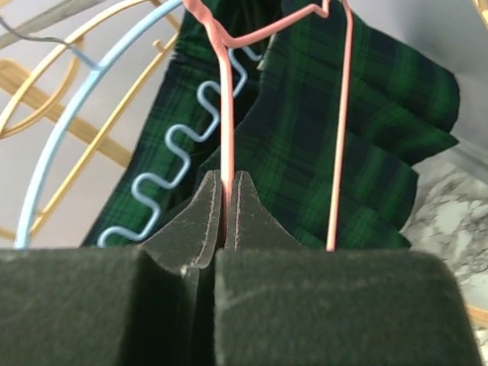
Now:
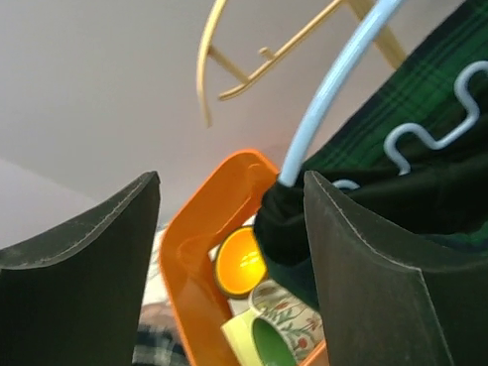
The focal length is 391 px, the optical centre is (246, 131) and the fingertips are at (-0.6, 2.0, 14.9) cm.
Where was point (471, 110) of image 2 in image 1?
[154, 206]
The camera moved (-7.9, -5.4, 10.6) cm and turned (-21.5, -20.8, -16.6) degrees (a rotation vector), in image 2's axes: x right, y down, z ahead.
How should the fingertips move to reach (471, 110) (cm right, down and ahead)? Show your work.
Match in image 1: (154, 206)
Lens distortion: small
Without the rotation = (154, 206) rotated by (21.5, 20.8, 16.6) degrees = (302, 50)
Shift in x = 302 - 471 = -169 px
Pixels from centre = 302 - 246 = 56 px
Depth = (focal length · move right - pixels from centre · move ahead) / shift = (391 · (-7.9) - 56 · 10.6) / (-169) = (-3088.9 - 593.6) / (-169) = -3682.5 / (-169) = 21.8 cm
Right of the camera ≈ 12.7 cm
Down from the camera ≈ -1.2 cm
From the fingertips = (right, down, depth) - fingertips = (12.7, -1.2, 21.8) - (-0.6, 2.0, 14.9) = (13.3, -3.2, 6.9) cm
If I closed now, would that point be between the fingertips? no
